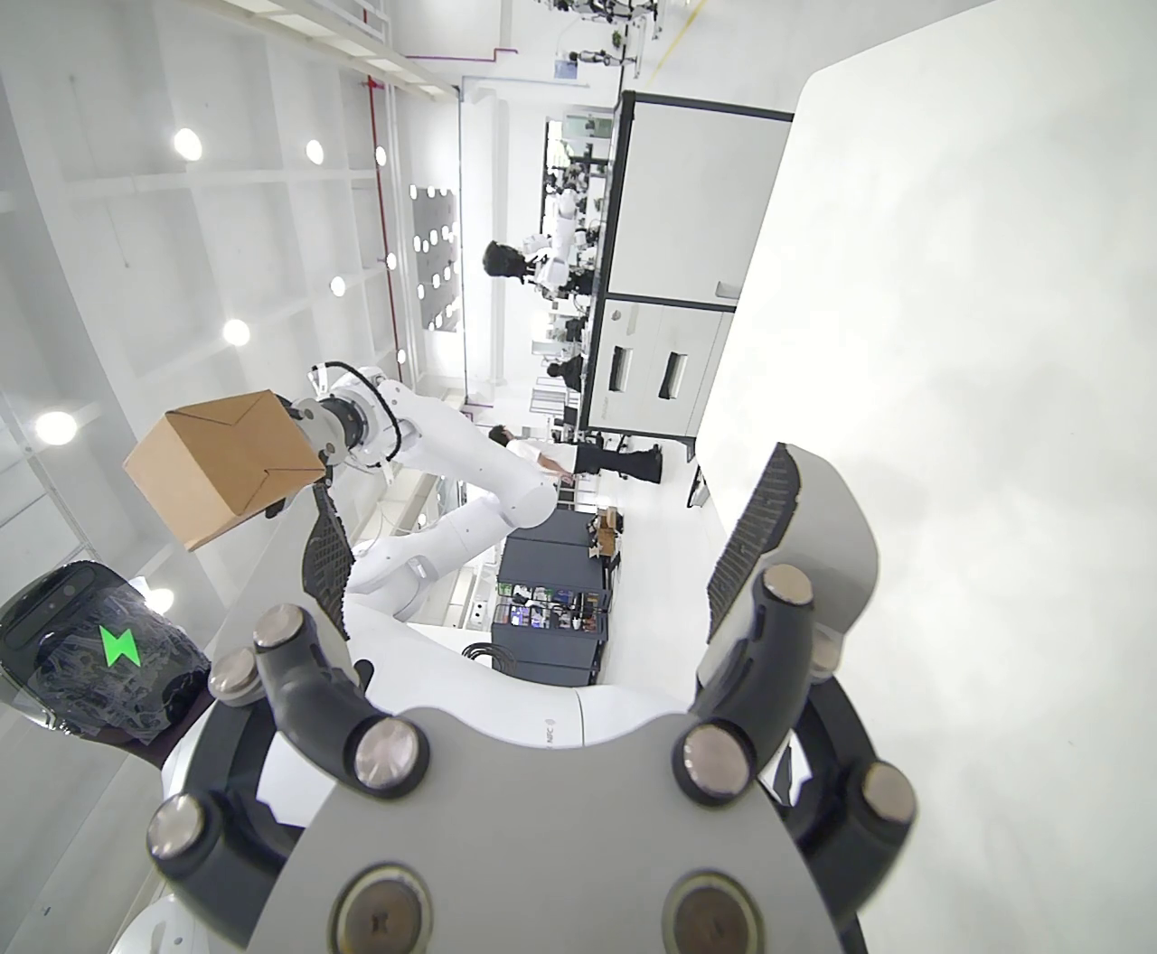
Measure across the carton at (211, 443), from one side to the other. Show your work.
Actual size ≈ 8.5 cm
Edge pixels: (189, 405), (252, 516)
Apparent size = √((252 - 189)² + (516 - 405)²) = 128 px
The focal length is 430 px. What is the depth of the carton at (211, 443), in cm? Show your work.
Depth = focal length · actual size / apparent size = 430 · 8.5 / 128 = 28.6 cm
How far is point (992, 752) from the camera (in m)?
0.219
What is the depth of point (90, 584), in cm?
45.2
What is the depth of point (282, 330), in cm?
413.9
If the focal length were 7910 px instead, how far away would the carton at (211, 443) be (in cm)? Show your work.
Depth = focal length · actual size / apparent size = 7910 · 8.5 / 128 = 525.3 cm
